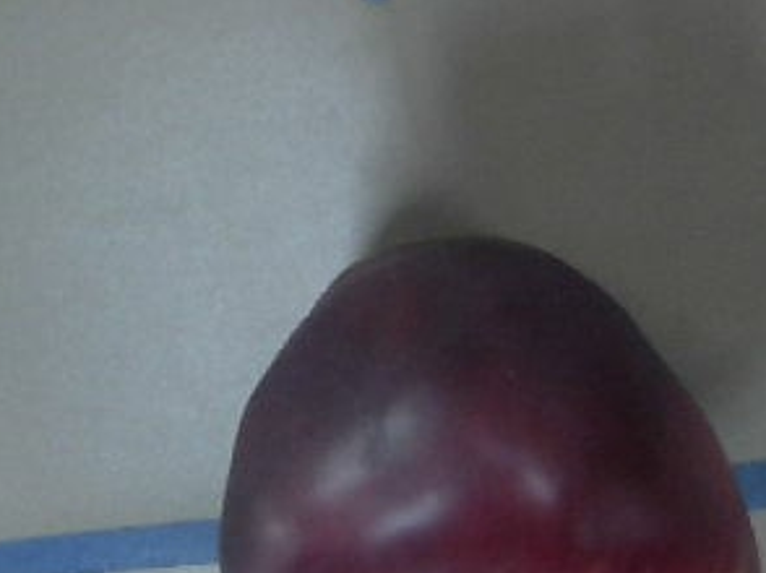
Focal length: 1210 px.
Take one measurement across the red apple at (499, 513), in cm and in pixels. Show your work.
Real span ≈ 7.4 cm
Opposite edges: (225, 513), (743, 513)
Apparent span = 743 - 225 = 518 px
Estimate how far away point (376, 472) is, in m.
0.158
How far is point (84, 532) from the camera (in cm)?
24.5
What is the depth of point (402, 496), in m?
0.157
